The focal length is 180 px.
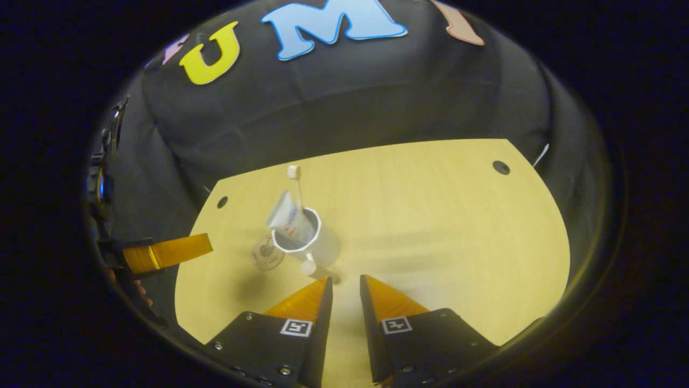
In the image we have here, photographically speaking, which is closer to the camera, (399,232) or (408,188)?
(399,232)

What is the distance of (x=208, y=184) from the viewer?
28.96 inches

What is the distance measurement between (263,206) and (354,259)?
30.1 centimetres

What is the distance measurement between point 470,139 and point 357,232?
49.0 centimetres

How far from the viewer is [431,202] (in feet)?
1.05

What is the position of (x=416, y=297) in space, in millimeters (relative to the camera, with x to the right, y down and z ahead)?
(110, 173, 210)

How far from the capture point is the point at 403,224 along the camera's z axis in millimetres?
306

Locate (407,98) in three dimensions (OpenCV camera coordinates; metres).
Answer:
(0.170, -0.307, 0.375)

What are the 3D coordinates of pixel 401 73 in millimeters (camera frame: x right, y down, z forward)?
(143, -364, 315)

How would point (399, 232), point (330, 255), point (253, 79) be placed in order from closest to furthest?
point (330, 255) → point (399, 232) → point (253, 79)

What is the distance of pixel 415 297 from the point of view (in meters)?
0.21

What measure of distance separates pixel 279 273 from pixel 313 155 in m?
0.43

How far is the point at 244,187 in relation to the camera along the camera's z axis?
0.53 meters

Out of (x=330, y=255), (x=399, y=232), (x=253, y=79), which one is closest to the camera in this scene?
(x=330, y=255)

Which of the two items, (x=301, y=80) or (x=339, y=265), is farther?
(x=301, y=80)

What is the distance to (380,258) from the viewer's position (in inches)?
10.82

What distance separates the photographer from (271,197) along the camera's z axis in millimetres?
455

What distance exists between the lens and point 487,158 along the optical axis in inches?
13.77

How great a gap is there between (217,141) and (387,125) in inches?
25.38

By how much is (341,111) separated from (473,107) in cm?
41.9

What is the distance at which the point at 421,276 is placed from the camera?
0.23 metres

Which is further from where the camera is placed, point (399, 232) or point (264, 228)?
point (264, 228)

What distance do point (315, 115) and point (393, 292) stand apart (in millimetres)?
509
